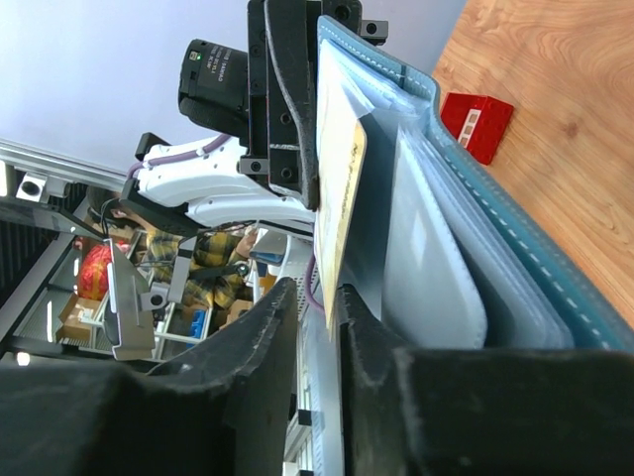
[request] Hey, which is nearer the camera, the surface at [479, 299] or the surface at [484, 364]? Tell me briefly.
[reply] The surface at [484, 364], by the look of it.
[request] Compute the depth of the surface at [630, 149] in camera coordinates. Use inches. Tell me briefly.
[reply] The surface at [630, 149] sits about 11.1 inches away.
[request] Is it more than 70 inches from the camera to the surface at [329, 424]? Return a boolean.
[reply] False
[request] What's the distance from my viewpoint to the surface at [504, 110] (inches)? Tell me briefly.
[reply] 16.5 inches from the camera.
[request] What's the distance to the surface at [279, 196] from the camera position (inches)? Tell me briefly.
[reply] About 18.9 inches from the camera.
[request] Based on this photo, what's the distance between the surface at [630, 149] and the surface at [98, 175] (inches)? Tell me briefly.
[reply] My estimate is 31.3 inches.
[request] Camera distance of the surface at [98, 175] (inches)? Tell me briefly.
[reply] Estimated at 30.9 inches.
[request] Can you estimate how far the surface at [484, 364] is from the surface at [279, 196] (inches)? Tell me briefly.
[reply] Looks like 17.8 inches.
